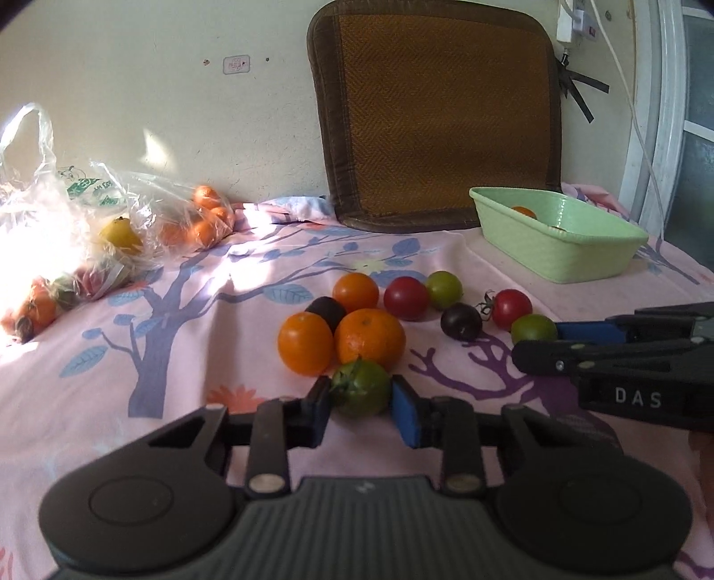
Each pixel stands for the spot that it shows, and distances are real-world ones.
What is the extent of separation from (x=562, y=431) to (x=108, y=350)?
25.5cm

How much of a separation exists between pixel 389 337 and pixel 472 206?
309 mm

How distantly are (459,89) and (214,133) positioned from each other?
1.053ft

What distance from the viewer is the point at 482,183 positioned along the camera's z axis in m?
0.438

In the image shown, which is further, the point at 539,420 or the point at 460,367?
the point at 460,367

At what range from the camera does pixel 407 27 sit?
0.301 meters

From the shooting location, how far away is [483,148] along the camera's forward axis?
0.410 meters

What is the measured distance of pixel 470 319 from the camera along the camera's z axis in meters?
0.191

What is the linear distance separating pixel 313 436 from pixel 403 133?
1.282 feet

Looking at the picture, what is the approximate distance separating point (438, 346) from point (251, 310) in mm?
129

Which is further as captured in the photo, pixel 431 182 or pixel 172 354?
pixel 431 182

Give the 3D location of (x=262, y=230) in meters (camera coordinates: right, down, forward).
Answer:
(-0.122, -0.091, 0.378)

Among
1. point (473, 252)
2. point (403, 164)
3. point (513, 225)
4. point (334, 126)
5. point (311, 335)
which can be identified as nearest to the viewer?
point (311, 335)

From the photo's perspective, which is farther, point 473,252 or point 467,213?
point 467,213

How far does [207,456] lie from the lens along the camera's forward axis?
0.221ft

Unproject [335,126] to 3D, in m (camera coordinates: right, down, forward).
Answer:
(-0.035, -0.222, 0.366)

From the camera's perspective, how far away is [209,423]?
0.081 meters

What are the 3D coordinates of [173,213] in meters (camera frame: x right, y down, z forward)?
(-0.201, -0.099, 0.299)

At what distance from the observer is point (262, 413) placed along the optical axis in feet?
0.298

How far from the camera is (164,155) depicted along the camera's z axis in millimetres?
334

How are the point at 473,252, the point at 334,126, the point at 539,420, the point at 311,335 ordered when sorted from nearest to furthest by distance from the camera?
1. the point at 539,420
2. the point at 311,335
3. the point at 473,252
4. the point at 334,126

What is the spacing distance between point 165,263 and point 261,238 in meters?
0.111

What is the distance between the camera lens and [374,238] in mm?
347
